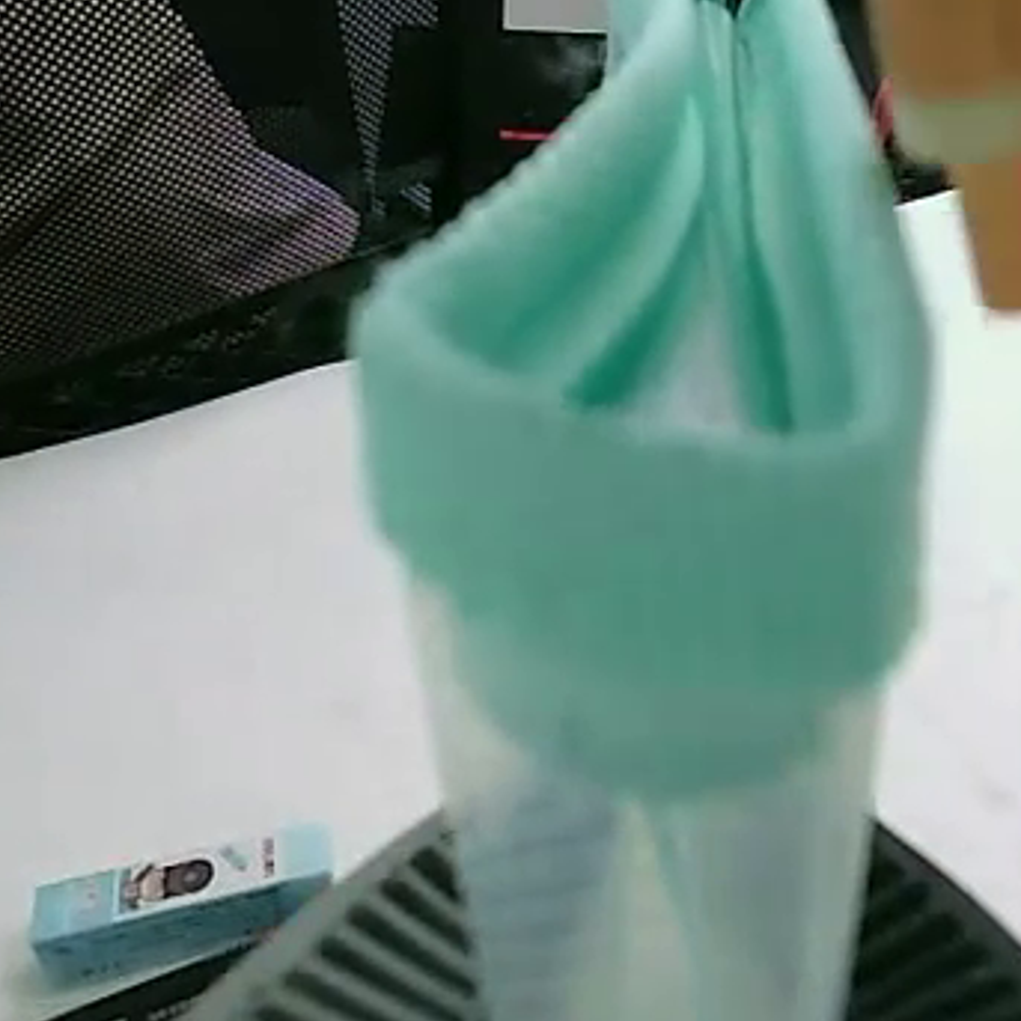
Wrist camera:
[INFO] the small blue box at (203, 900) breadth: 2 cm
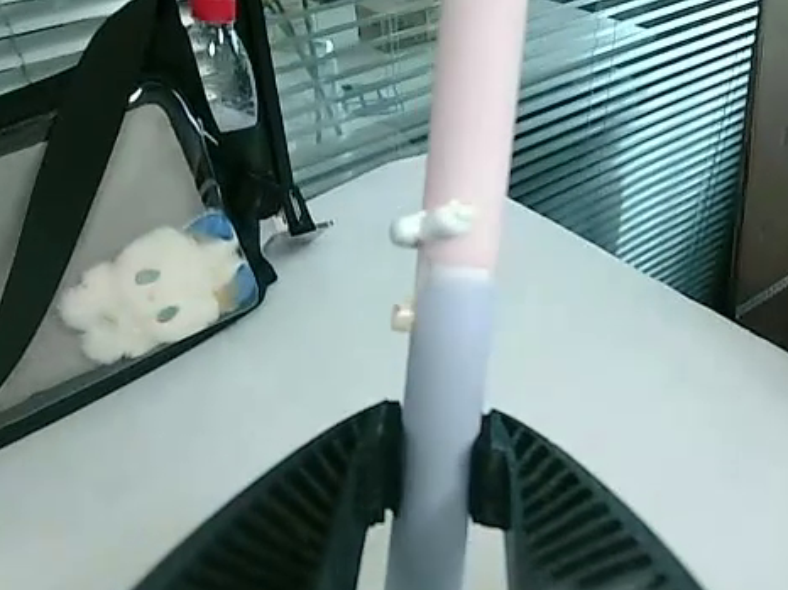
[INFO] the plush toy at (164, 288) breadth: 8 cm
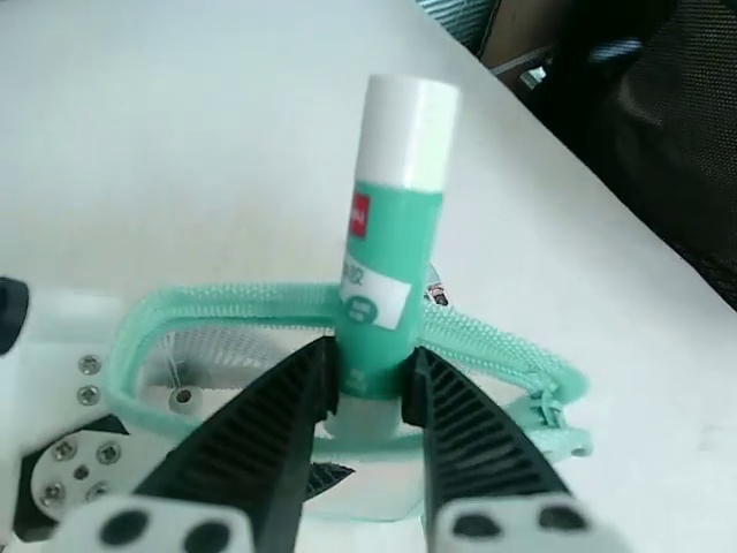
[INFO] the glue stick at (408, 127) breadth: 2 cm
